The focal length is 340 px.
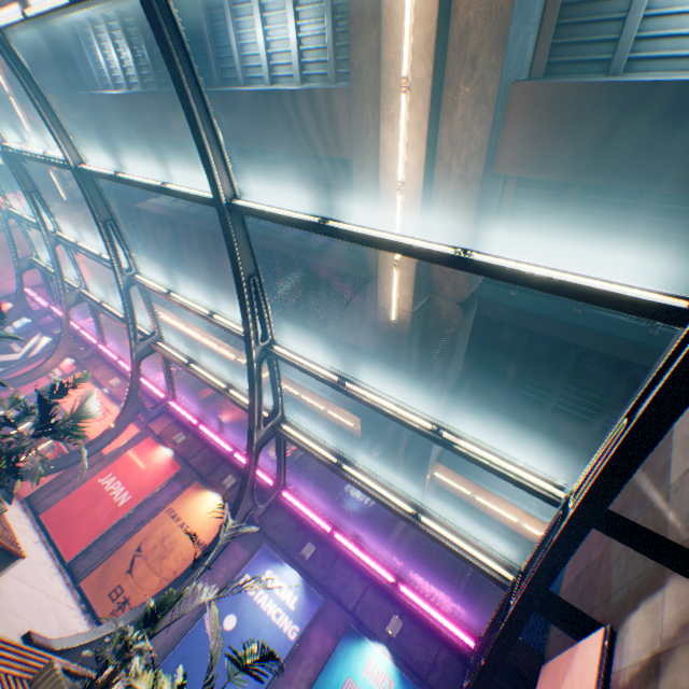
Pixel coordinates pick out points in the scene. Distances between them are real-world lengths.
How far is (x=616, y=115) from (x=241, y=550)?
52.1ft

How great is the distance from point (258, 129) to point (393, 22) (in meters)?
7.87

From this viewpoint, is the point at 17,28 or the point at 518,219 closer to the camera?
the point at 518,219

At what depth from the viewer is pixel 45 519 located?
12.6m

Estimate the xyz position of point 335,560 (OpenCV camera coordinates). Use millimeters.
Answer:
(-296, 6990, 11156)

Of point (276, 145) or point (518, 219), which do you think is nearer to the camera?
point (518, 219)

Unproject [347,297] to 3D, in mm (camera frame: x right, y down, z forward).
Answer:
(145, -2521, 18547)

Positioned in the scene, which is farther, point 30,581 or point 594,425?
point 594,425

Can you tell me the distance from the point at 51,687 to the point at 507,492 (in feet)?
58.8

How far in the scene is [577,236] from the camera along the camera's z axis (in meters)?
11.0

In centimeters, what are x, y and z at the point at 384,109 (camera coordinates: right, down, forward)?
(110, -643, 941)

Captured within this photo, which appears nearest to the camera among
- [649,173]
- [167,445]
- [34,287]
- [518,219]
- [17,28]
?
[649,173]

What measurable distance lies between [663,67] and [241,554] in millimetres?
17640

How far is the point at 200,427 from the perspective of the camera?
14422 mm

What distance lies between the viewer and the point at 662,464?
283 inches

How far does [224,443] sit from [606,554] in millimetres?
12359

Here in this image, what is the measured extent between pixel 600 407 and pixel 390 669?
11.5 metres

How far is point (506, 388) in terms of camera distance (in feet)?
49.6

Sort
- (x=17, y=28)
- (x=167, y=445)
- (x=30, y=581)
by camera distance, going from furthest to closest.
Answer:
(x=17, y=28), (x=167, y=445), (x=30, y=581)

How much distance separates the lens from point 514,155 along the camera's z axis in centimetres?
939

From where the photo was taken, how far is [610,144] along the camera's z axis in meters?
8.11

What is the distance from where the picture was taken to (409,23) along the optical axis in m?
8.03

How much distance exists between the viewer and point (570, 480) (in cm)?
1405
